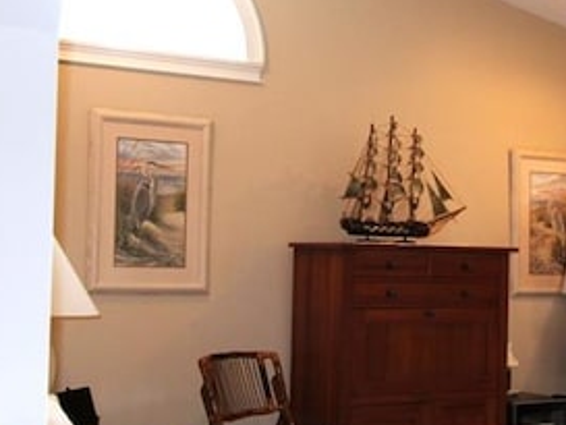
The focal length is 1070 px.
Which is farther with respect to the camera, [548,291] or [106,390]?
[548,291]

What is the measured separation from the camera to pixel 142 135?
503 centimetres

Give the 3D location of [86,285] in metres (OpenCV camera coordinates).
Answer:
(-0.87, 0.32, 4.89)

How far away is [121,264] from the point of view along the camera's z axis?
4.99 m

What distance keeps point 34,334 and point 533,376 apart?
4.58m

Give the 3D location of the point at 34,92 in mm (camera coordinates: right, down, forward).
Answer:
(-430, -210, 1919)

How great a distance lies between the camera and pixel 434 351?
5161 millimetres

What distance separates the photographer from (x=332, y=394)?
495cm

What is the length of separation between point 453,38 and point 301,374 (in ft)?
6.77

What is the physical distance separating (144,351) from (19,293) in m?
3.15

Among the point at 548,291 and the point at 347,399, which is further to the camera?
the point at 548,291

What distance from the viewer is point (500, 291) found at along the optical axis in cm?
536

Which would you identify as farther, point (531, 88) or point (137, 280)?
point (531, 88)

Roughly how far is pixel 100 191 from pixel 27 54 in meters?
3.07

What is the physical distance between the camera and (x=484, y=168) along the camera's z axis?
592 cm

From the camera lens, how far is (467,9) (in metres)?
5.94

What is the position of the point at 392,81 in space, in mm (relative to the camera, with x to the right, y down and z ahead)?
(589, -700, 5685)

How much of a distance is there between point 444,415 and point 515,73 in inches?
82.0

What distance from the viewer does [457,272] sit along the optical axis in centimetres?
523

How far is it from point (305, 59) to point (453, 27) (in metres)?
0.97

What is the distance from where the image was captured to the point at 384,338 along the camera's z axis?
5.04 meters
